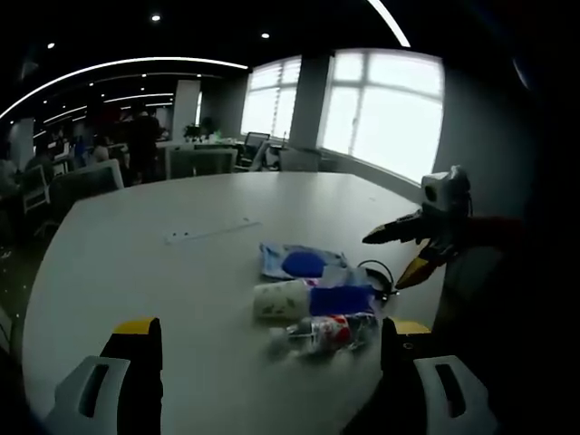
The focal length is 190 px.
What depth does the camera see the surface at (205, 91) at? 475.1 centimeters
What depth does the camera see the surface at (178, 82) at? 369.8 centimeters
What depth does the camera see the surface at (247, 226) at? 56.1 centimeters
